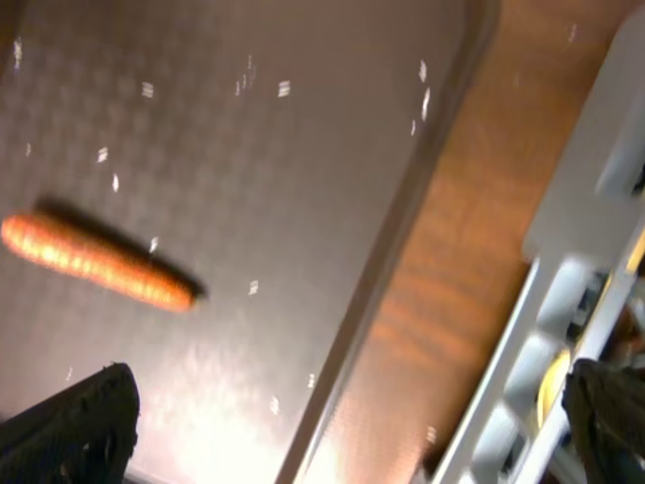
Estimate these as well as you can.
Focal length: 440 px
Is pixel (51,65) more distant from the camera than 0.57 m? No.
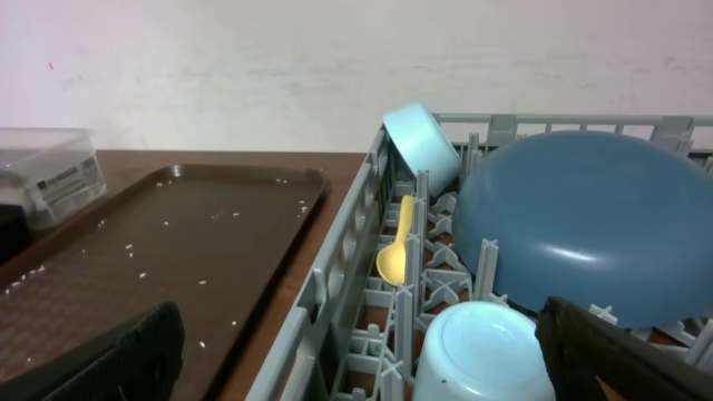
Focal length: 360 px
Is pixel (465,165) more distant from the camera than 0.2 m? Yes.
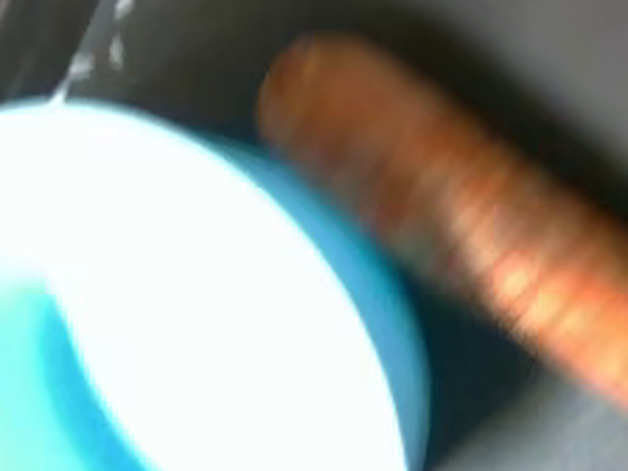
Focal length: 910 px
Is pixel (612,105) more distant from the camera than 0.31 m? No.
